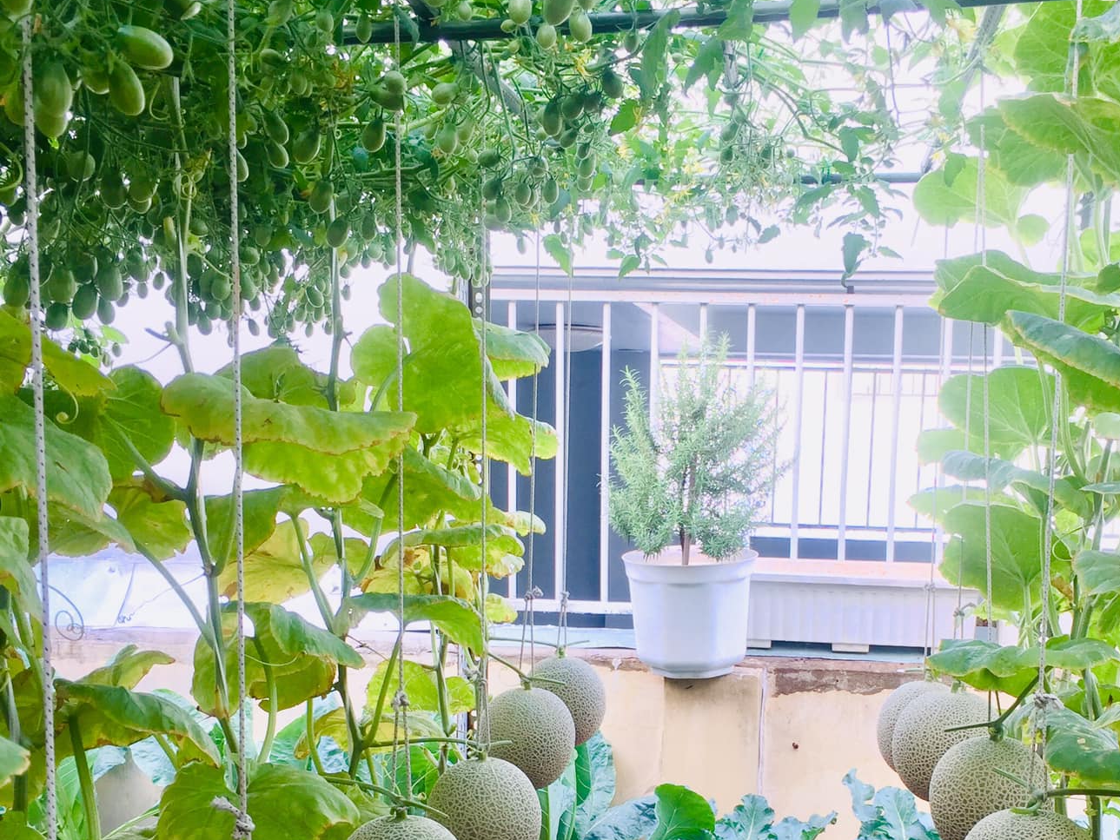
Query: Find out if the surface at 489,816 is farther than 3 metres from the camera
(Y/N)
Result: N
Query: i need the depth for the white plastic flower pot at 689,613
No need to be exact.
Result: 3.3 metres
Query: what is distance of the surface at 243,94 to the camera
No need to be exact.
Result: 1.7 metres
